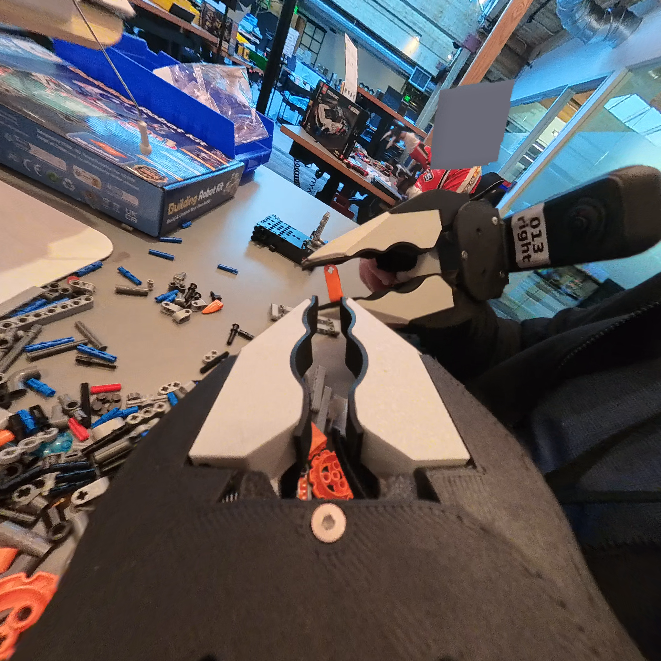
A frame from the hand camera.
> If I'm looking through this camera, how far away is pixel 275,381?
That's 8.4 centimetres.
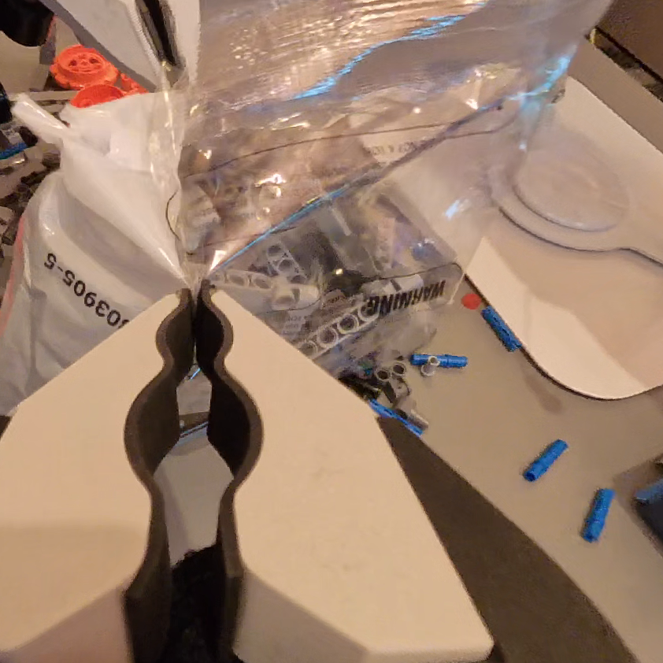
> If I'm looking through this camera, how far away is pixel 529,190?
That's 37.0 centimetres.
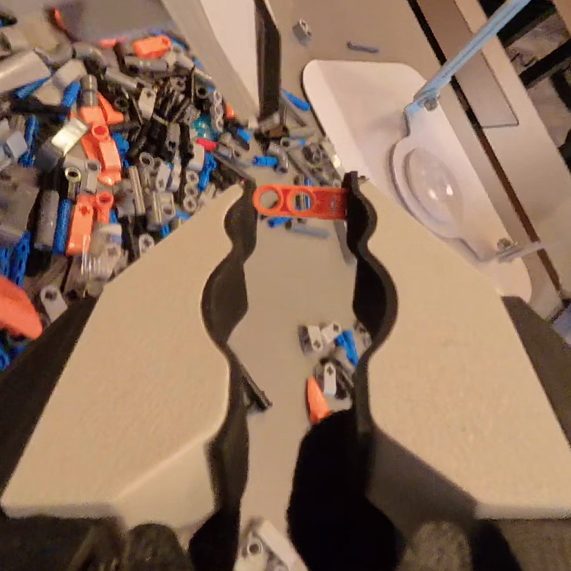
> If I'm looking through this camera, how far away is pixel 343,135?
That's 37.5 centimetres.
